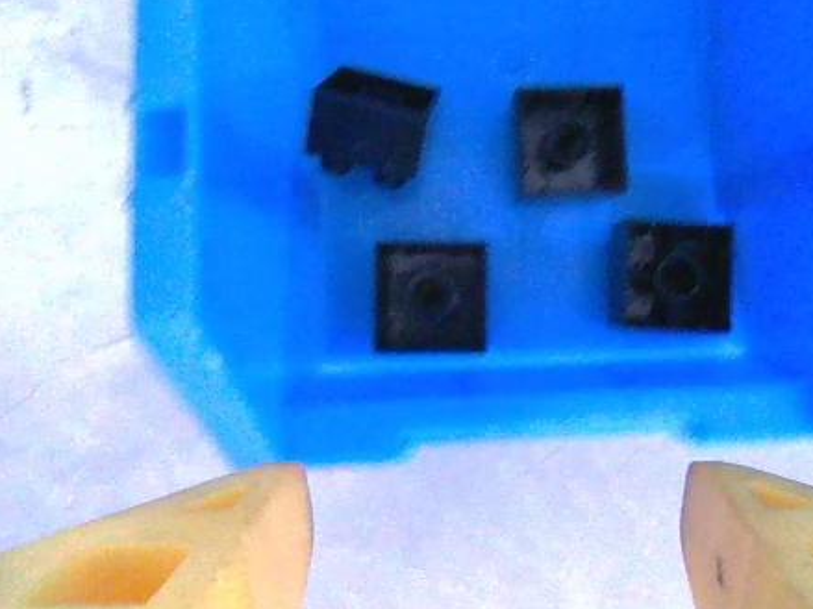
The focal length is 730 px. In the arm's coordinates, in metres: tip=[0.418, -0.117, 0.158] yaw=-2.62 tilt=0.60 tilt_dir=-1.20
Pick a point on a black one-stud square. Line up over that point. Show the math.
Black one-stud square: at (432, 285)
Going straight down, the gripper lands at: (459, 422)
Gap right in the picture ≈ -0.006 m
Gap up in the picture ≈ 0.034 m
Picture right, in the arm's axes = (cos(yaw), sin(yaw)) = (cos(-2.62), sin(-2.62)) = (-0.867, -0.498)
Picture up, in the arm's axes = (-sin(yaw), cos(yaw)) = (0.498, -0.867)
Move = gap right × picture right + gap up × picture up = -0.006 × (-0.867, -0.498) + 0.034 × (0.498, -0.867) = (0.022, -0.026) m
New position = tip + move = (0.418, -0.117) + (0.022, -0.026) = (0.440, -0.143) m
Distance to move = √(0.022² + (-0.026)²) = 0.034 m
Lined up already (within 0.02 m)? 0.034 ≥ 0.02, so no
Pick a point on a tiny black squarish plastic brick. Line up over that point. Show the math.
Tiny black squarish plastic brick: at (371, 119)
Going straight down, the gripper lands at: (459, 422)
Gap right in the picture ≈ -0.022 m
Gap up in the picture ≈ 0.078 m
Picture right, in the arm's axes = (cos(yaw), sin(yaw)) = (cos(-2.62), sin(-2.62)) = (-0.867, -0.498)
Picture up, in the arm's axes = (-sin(yaw), cos(yaw)) = (0.498, -0.867)
Move = gap right × picture right + gap up × picture up = -0.022 × (-0.867, -0.498) + 0.078 × (0.498, -0.867) = (0.058, -0.057) m
New position = tip + move = (0.418, -0.117) + (0.058, -0.057) = (0.476, -0.174) m
Distance to move = √(0.058² + (-0.057)²) = 0.081 m
Lined up already (within 0.02 m)? 0.081 ≥ 0.02, so no
